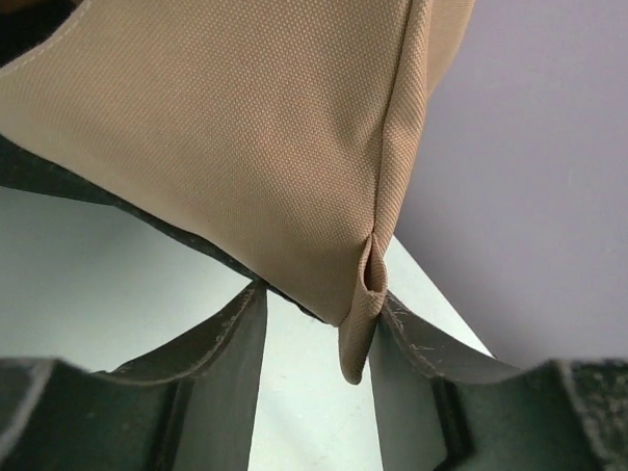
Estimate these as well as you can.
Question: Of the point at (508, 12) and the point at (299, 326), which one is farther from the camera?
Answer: The point at (508, 12).

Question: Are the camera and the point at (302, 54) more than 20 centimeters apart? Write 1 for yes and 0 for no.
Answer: 0

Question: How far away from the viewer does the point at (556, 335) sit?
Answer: Approx. 50.6 centimeters.

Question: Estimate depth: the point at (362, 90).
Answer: Approx. 10.8 centimeters.

